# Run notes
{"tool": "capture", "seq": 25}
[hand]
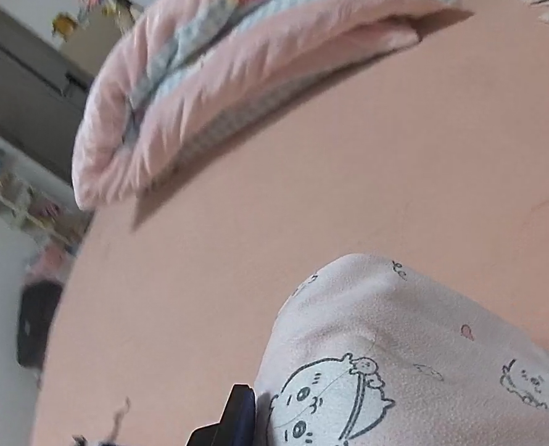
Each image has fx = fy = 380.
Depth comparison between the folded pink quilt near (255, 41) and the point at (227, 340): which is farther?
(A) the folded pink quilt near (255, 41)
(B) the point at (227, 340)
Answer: (A)
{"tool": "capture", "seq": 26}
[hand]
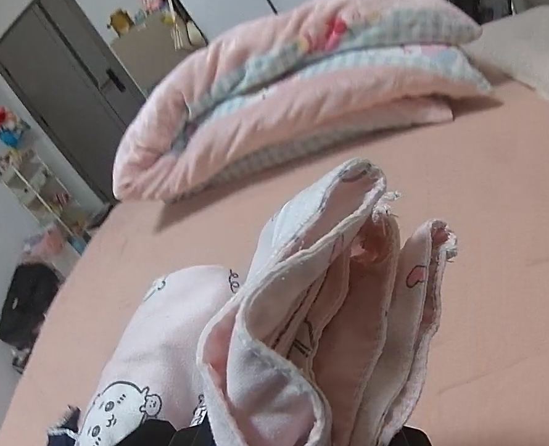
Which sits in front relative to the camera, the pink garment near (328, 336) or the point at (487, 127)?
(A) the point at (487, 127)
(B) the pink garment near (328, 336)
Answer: (B)
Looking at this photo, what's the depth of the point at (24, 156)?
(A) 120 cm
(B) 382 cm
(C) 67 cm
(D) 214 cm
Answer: (D)
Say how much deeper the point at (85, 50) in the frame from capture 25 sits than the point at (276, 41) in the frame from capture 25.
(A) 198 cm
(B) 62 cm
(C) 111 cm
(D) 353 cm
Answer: (C)
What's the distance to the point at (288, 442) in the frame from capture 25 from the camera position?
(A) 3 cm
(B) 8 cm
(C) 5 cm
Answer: (B)
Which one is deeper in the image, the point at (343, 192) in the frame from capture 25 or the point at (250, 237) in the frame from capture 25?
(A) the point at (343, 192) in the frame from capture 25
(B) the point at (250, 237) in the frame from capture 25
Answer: (B)
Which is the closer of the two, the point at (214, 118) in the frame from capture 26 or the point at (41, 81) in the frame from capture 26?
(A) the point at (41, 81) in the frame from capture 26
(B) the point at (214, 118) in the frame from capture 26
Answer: (B)
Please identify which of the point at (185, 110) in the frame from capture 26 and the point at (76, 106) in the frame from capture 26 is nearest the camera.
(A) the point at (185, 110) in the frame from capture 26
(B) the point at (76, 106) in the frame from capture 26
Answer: (A)
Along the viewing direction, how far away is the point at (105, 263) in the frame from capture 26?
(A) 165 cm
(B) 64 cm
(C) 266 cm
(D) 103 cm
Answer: (D)
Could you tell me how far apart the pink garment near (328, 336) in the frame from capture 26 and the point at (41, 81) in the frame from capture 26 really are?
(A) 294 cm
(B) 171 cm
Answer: (A)
